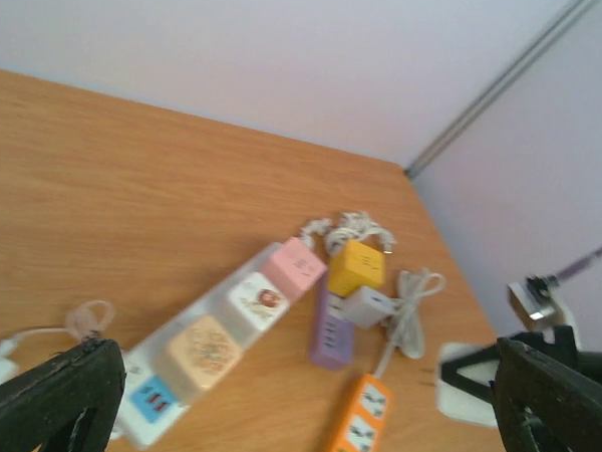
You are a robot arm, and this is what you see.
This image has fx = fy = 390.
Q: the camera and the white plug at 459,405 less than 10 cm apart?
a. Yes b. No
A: b.
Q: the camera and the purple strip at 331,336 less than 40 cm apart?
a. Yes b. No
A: b.
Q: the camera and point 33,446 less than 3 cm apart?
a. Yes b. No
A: b.
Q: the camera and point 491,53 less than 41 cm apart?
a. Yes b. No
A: b.
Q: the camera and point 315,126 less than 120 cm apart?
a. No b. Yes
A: b.
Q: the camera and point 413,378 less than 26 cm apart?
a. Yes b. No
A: b.
